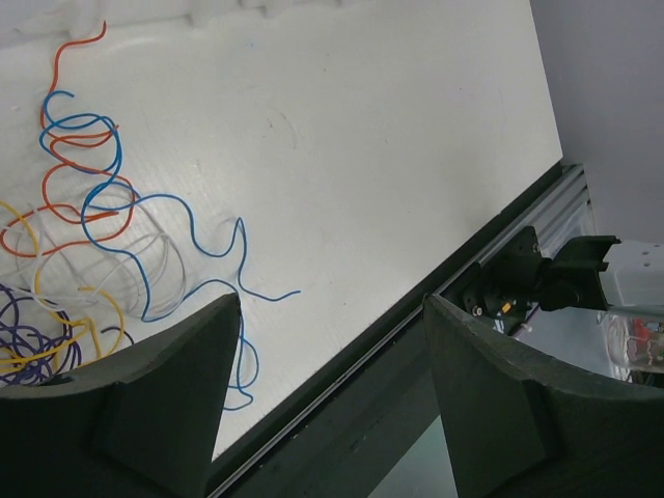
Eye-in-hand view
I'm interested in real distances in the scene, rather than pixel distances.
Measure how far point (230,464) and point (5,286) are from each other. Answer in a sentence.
The distance is about 9.0 in.
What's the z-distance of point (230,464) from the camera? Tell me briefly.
14.3 in, roughly.
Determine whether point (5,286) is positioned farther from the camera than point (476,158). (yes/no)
No.
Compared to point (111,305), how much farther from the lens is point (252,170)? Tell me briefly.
2.4 in more distance.
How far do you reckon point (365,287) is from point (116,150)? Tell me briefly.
Around 10.5 in.
